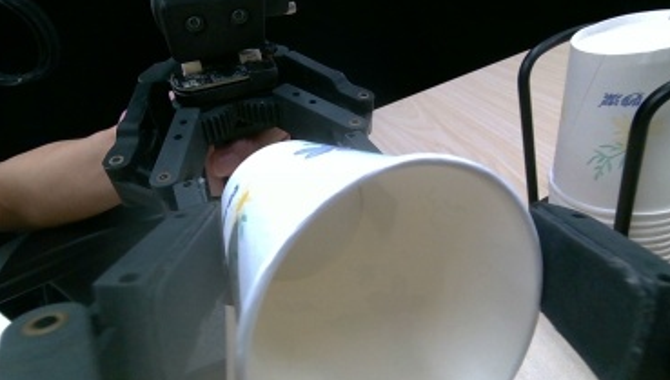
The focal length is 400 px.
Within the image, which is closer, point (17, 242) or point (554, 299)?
point (554, 299)

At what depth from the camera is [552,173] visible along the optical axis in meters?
0.229

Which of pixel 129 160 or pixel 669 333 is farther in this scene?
pixel 129 160

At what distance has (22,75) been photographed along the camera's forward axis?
89.0cm

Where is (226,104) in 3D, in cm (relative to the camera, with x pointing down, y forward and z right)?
(-3.9, 18.2, -5.0)

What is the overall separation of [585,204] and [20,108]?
3.735ft

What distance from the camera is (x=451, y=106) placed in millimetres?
488

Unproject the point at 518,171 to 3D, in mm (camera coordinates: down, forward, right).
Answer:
(-16, 340, 159)

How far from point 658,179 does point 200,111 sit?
21.3 cm

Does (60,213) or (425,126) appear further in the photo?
(425,126)

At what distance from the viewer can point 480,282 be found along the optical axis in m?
0.089

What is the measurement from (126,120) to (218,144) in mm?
43

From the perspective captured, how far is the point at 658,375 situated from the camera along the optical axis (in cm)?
6.3

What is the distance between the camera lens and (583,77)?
0.183 m

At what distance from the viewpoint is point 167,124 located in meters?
0.184

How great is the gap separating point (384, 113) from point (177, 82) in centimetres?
38.1

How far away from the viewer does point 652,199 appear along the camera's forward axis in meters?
0.187

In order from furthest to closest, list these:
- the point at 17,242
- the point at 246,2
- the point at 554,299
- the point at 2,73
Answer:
the point at 2,73 > the point at 17,242 > the point at 246,2 > the point at 554,299

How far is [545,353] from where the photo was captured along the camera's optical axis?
0.674ft

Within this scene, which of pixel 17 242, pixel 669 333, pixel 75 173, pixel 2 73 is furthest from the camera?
pixel 2 73

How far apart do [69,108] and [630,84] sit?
110.8 centimetres

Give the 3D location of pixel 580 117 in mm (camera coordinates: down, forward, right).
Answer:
(-35, 191, 119)
